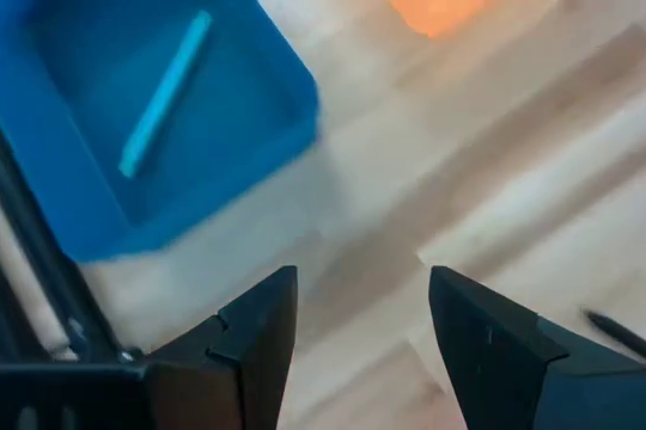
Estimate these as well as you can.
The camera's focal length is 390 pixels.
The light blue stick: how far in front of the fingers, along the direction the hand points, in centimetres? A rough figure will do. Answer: around 23 cm
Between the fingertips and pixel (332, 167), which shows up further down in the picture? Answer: the fingertips
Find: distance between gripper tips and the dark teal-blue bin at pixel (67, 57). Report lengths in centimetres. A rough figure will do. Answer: around 37 cm
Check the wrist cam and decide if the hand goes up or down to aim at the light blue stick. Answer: up
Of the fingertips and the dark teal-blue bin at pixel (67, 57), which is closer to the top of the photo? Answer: the dark teal-blue bin at pixel (67, 57)
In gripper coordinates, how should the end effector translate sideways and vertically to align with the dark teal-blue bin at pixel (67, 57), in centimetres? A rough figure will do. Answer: 24 cm left, 7 cm up
